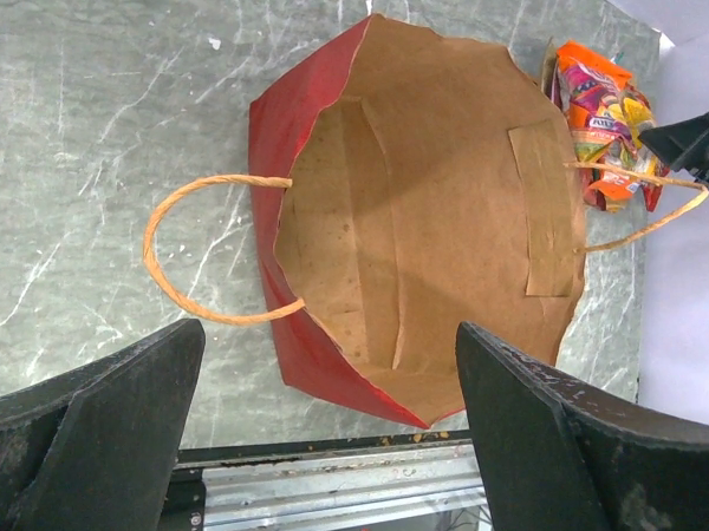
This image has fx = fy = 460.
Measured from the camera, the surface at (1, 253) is 0.41 m away.
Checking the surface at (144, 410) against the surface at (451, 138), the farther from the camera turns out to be the surface at (451, 138).
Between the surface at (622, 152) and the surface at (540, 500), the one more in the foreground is the surface at (540, 500).
